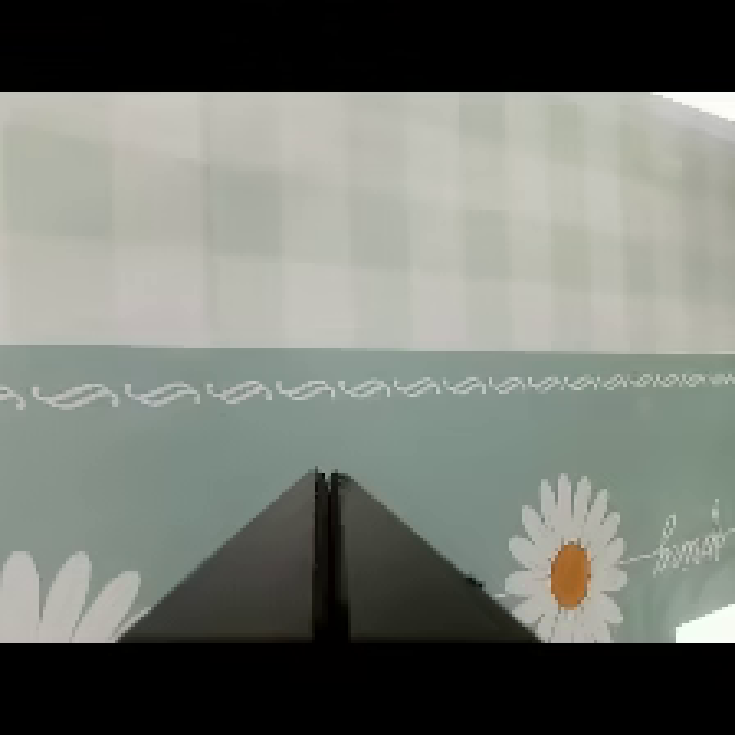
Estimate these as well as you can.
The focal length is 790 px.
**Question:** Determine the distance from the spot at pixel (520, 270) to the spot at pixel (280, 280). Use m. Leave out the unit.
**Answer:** 0.164

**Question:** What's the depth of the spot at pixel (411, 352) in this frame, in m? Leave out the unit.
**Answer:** 0.393

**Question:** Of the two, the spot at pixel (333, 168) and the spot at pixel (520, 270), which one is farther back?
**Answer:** spot at pixel (520, 270)

